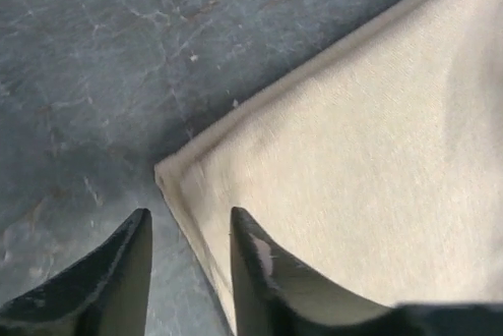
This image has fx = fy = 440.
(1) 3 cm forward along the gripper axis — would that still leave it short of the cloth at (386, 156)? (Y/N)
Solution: Y
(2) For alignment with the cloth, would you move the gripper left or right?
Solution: Right
